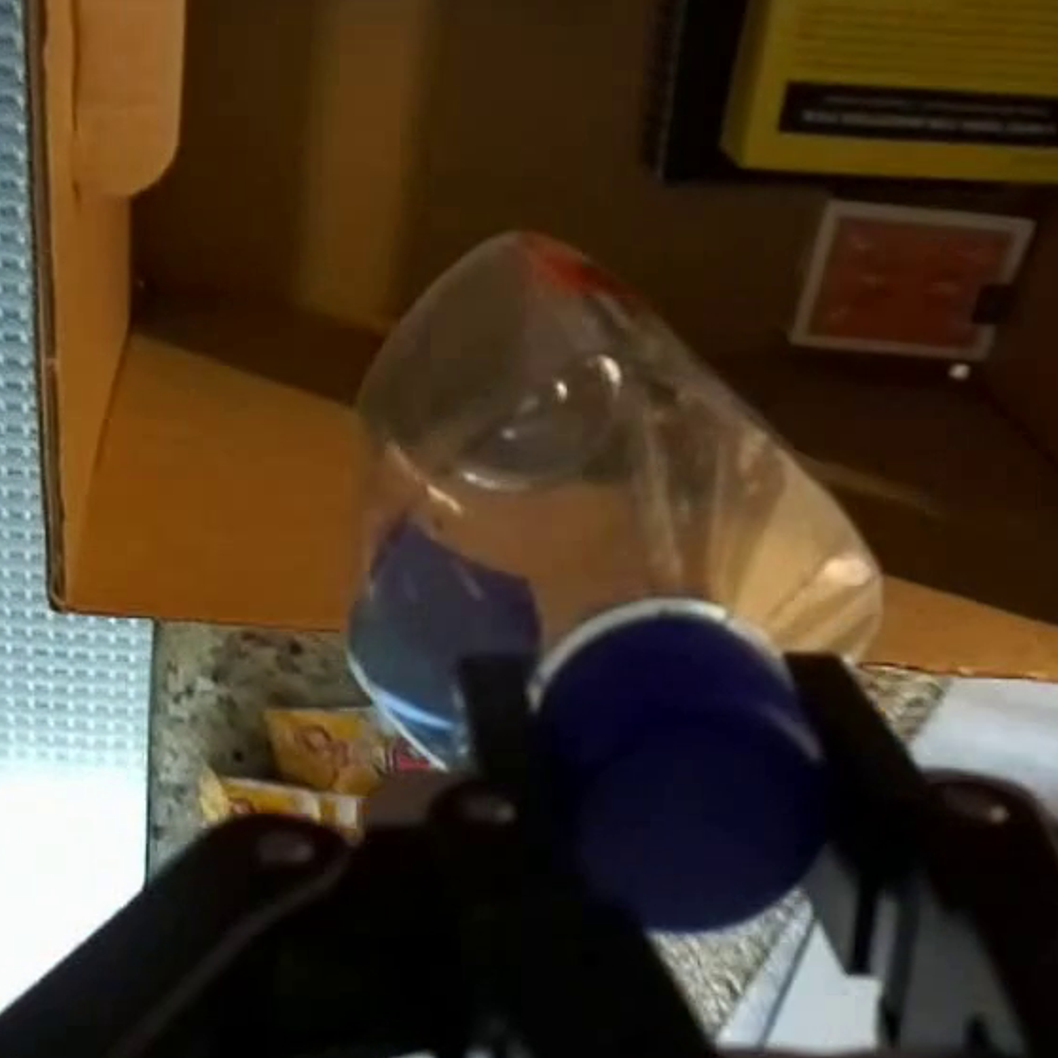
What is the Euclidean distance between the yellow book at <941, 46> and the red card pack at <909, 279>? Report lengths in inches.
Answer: I'd say 4.1in.
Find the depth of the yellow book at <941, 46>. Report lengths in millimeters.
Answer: Somewhere near 529mm.
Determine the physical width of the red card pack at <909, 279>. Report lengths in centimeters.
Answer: Roughly 8.4cm.
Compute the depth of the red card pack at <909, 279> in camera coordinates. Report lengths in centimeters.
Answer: Looks like 60.5cm.
